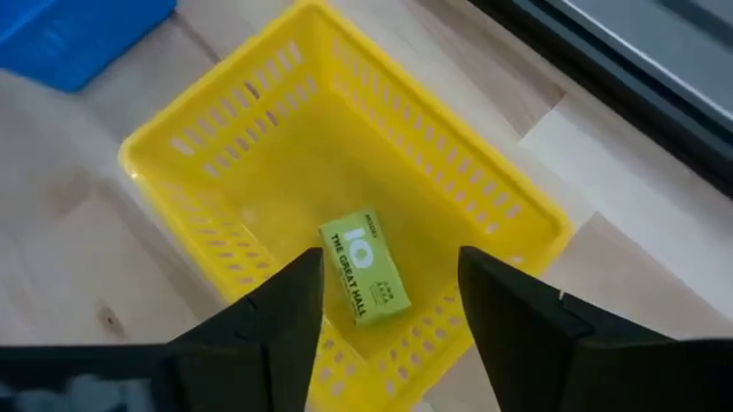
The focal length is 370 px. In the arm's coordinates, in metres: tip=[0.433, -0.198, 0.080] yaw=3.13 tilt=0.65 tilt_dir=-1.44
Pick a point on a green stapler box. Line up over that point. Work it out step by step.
Green stapler box: pixel (367, 282)
Spot straight below the gripper: (402, 285)
Gap right in the picture ≈ -0.017 m
Gap up in the picture ≈ 0.002 m
Picture right, in the arm's axes = (cos(yaw), sin(yaw)) = (cos(3.13), sin(3.13)) = (-1.000, 0.012)
Picture up, in the arm's axes = (-sin(yaw), cos(yaw)) = (-0.012, -1.000)
Move = gap right × picture right + gap up × picture up = -0.017 × (-1.000, 0.012) + 0.002 × (-0.012, -1.000) = (0.017, -0.002) m
Goal = tip + move = (0.433, -0.198) + (0.017, -0.002) = (0.450, -0.200) m
Length of the move = √(0.017² + (-0.002)²) = 0.017 m
Lined up already (within 0.02 m)? 0.017 < 0.02, so yes
